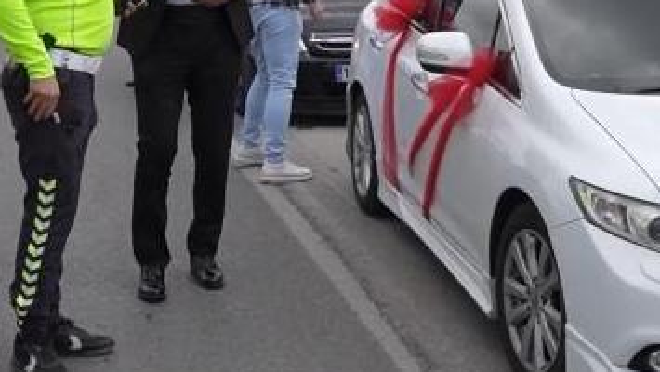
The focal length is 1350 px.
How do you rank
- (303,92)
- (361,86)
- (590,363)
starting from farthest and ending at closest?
(303,92) > (361,86) > (590,363)

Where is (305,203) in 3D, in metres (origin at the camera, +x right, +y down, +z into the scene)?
(-0.13, 0.10, 7.36)

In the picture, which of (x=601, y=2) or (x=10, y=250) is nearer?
(x=601, y=2)

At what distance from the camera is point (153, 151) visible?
540 centimetres

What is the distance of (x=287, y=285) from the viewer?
5790 millimetres

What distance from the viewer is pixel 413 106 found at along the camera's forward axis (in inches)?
227

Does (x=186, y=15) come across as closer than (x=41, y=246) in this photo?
No

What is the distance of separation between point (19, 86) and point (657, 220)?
6.61 feet

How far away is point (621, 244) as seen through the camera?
3.78 meters

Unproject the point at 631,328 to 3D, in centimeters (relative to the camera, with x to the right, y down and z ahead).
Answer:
(82, 39, 373)

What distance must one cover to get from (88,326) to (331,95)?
15.9 ft

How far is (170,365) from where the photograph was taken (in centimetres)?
476

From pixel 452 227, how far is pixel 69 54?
5.41 ft

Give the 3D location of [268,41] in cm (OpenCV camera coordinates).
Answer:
(-35, -83, 775)

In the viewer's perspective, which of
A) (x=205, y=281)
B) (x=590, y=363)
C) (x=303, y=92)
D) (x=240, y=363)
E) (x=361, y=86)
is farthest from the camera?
(x=303, y=92)

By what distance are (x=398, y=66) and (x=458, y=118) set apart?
3.61ft

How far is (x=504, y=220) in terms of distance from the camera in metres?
4.55

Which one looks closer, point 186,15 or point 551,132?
point 551,132

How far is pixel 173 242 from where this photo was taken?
6.49 meters

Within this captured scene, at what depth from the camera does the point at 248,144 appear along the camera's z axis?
842 cm

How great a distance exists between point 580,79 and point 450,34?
2.25 feet

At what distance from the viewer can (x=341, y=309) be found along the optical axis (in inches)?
214

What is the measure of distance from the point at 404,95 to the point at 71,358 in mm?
1949
